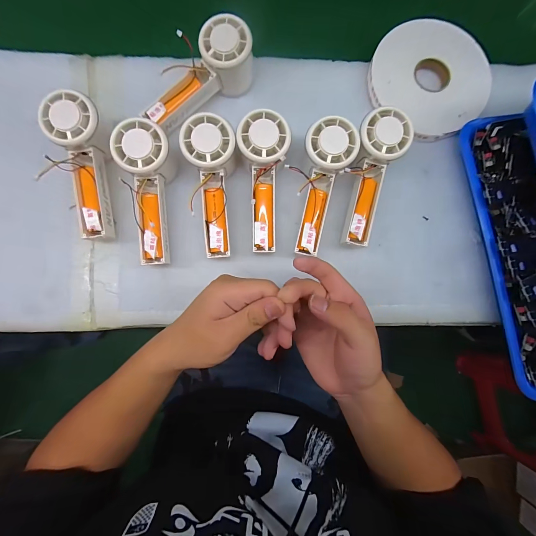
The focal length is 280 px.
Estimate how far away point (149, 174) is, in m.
0.282
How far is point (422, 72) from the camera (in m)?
0.346
